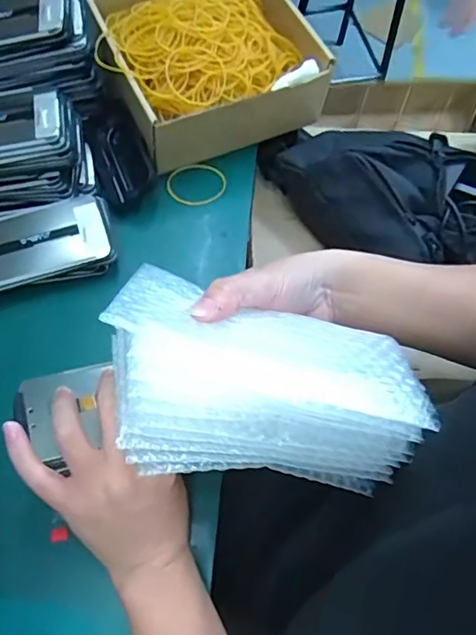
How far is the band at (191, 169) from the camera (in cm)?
52.6
